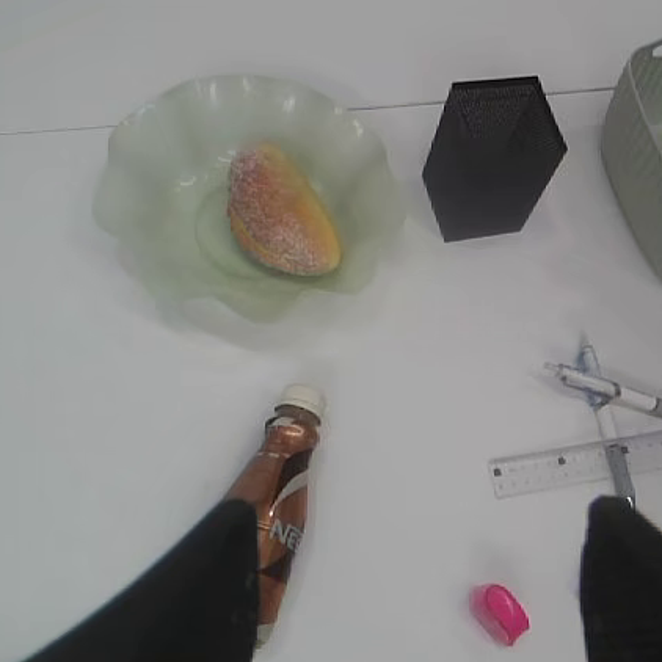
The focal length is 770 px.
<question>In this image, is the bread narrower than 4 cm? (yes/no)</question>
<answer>No.</answer>
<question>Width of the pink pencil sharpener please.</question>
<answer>4.1 cm.</answer>
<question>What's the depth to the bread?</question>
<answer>55.2 cm.</answer>
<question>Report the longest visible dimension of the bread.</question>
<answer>10.3 cm.</answer>
